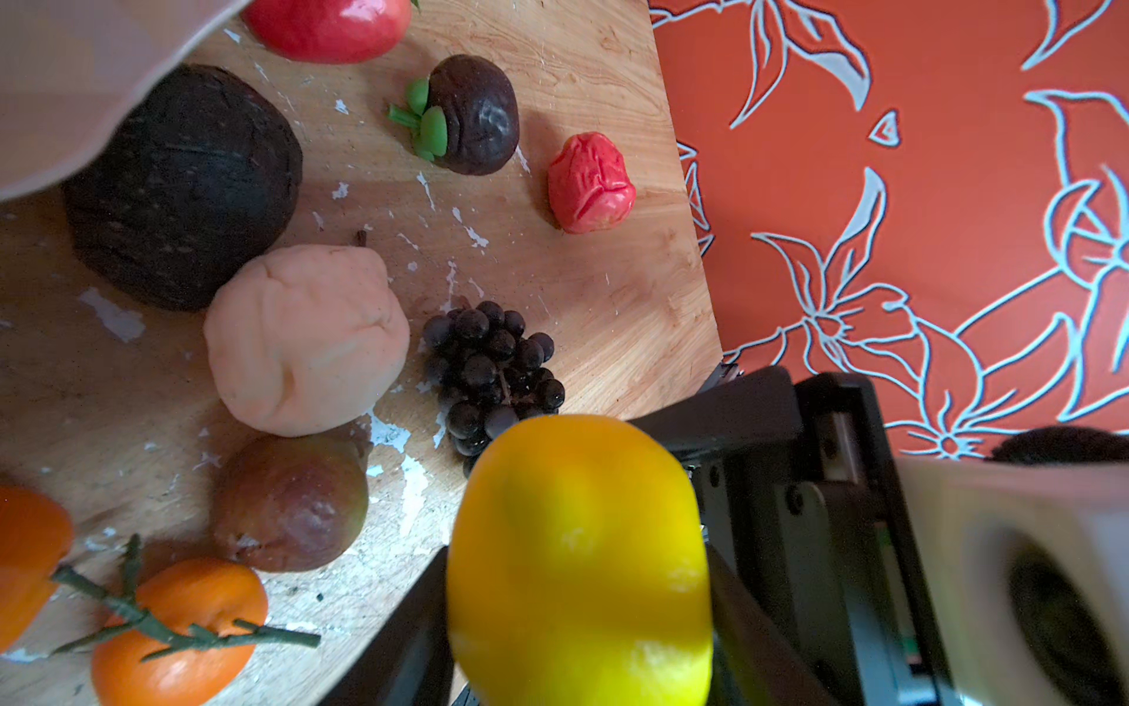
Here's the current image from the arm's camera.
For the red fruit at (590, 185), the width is 0.064 m.
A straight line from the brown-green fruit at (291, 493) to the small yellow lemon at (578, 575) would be 0.118 m long.
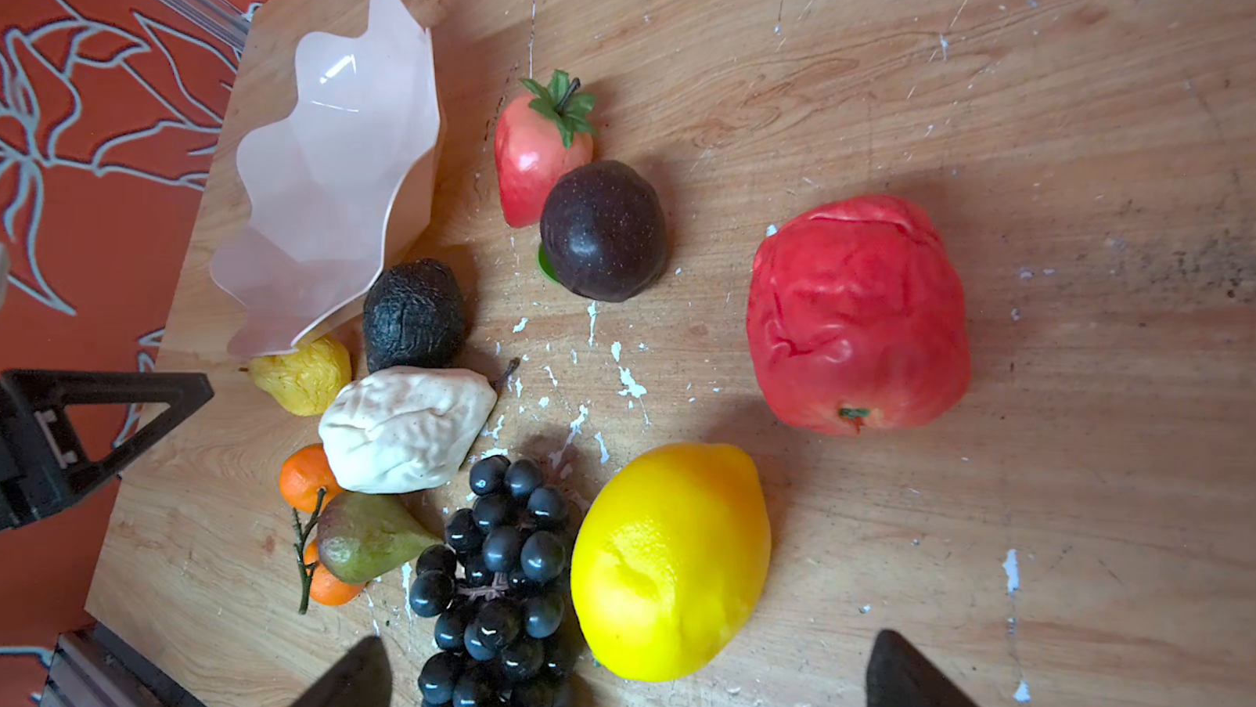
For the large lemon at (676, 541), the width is 0.070 m.
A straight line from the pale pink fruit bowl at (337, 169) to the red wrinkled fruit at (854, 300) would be 0.473 m long.
